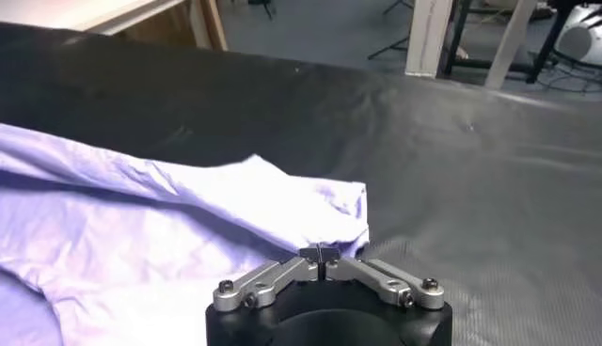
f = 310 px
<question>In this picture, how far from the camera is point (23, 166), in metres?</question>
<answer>0.32</answer>
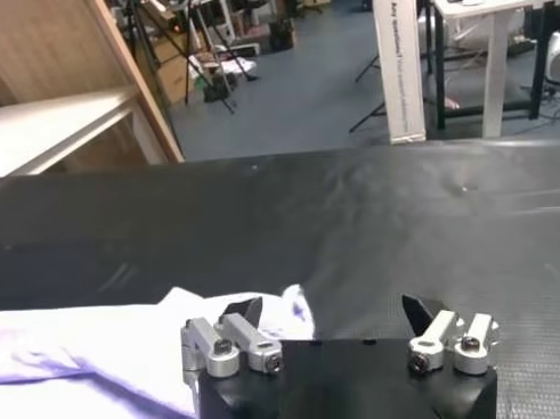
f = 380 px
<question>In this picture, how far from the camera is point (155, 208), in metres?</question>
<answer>0.53</answer>
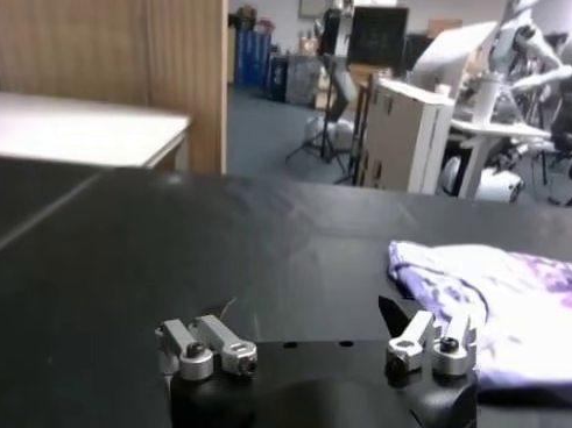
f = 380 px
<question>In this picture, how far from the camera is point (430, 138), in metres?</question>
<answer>1.36</answer>
